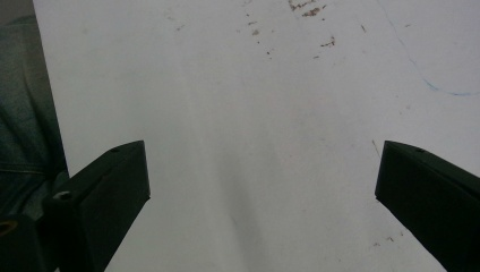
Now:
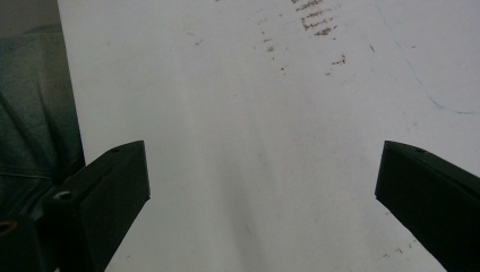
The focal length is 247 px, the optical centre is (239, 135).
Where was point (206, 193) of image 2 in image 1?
[190, 184]
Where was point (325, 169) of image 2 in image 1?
[313, 157]
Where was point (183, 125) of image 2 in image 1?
[166, 115]
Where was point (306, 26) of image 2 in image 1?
[293, 7]
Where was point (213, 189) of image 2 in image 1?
[197, 181]
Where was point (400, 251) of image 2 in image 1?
[390, 239]
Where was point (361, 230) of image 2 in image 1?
[351, 219]
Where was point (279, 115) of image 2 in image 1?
[264, 101]
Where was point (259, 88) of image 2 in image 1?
[244, 74]
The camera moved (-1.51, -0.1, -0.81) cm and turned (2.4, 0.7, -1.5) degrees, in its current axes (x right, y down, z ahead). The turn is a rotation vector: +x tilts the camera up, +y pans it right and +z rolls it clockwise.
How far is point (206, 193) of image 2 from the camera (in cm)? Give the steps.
Same point in image 1: (190, 184)
Lens distortion: small
Corrected for the turn = (190, 184) rotated by (-2.4, -0.7, 1.5) degrees = (185, 194)
Shift in x = 185 - 206 = -21 px
Pixels from centre = 185 - 239 = -54 px
Depth = (focal length · move right - pixels from centre · move ahead) / shift = (247 · (-1.51) - (-54) · (-0.81)) / (-21) = (-372.97 - 43.74) / (-21) = -416.71 / (-21) = 19.8 cm
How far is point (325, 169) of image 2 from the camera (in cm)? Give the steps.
Same point in image 1: (313, 157)
Lens distortion: small
Corrected for the turn = (313, 157) rotated by (-2.4, -0.7, 1.5) degrees = (309, 169)
Shift in x = 309 - 325 = -16 px
Pixels from centre = 309 - 239 = 70 px
Depth = (focal length · move right - pixels from centre · move ahead) / shift = (247 · (-1.51) - 70 · (-0.81)) / (-16) = (-372.97 - (-56.7)) / (-16) = -316.27 / (-16) = 19.8 cm
